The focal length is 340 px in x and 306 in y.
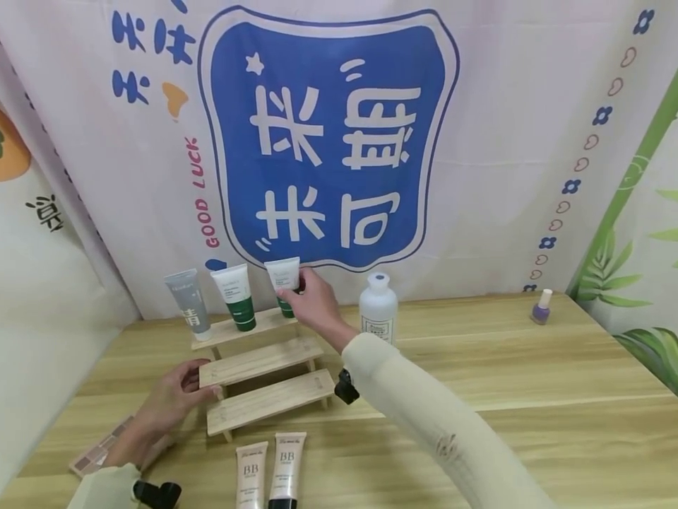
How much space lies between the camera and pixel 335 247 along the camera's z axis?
0.670 metres

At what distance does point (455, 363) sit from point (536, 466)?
0.639ft

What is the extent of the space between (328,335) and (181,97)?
0.445 meters

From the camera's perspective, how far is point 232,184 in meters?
0.605

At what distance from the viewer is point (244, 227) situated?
0.641m

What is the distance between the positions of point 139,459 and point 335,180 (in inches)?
20.19

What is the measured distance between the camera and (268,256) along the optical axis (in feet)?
2.192

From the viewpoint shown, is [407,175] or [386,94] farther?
[407,175]

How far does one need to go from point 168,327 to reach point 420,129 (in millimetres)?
681

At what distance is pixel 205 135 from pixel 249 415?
1.603ft

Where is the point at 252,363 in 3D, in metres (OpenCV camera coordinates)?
(-0.139, 0.195, 0.542)

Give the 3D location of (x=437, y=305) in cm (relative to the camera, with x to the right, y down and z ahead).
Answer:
(22.4, 13.1, 78.4)

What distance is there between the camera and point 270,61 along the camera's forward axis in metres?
0.485

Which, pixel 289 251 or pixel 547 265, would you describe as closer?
pixel 289 251

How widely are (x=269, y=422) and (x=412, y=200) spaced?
49.8 cm

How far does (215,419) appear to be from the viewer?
50.3cm

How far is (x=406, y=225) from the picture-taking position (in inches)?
26.84

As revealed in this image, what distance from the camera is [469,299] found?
0.796 meters

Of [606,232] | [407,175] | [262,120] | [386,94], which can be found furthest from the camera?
[606,232]

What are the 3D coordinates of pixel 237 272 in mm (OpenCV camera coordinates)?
(-154, 30, 512)

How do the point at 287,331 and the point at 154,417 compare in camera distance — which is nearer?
the point at 154,417

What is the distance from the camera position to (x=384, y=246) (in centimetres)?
69.0

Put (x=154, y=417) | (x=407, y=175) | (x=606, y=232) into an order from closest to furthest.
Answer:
(x=154, y=417), (x=407, y=175), (x=606, y=232)
